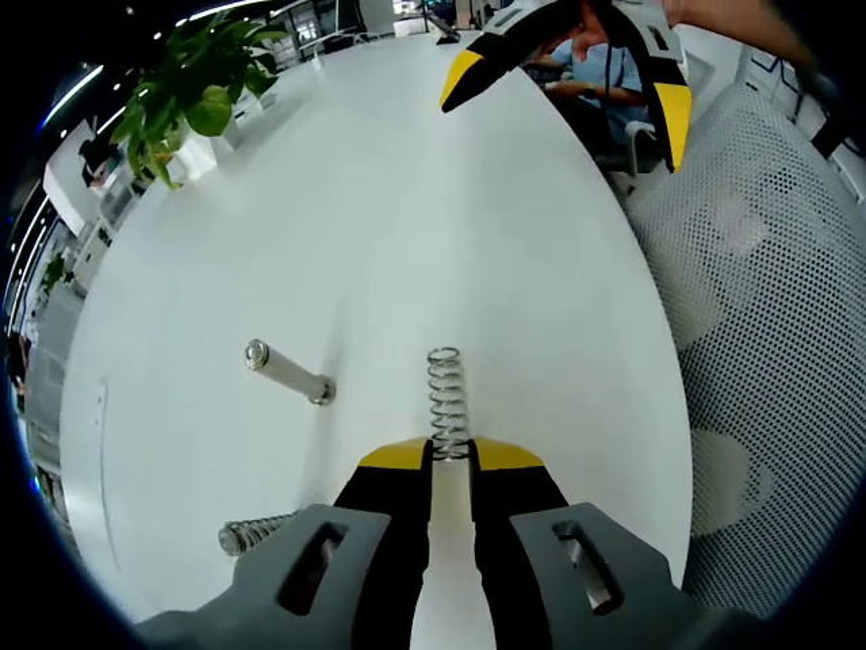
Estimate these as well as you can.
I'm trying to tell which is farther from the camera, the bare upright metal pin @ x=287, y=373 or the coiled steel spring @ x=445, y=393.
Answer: The coiled steel spring
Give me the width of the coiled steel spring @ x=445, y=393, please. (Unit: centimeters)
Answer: About 1.7 centimeters
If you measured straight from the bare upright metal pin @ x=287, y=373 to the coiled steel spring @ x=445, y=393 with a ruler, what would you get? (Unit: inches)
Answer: About 2.9 inches
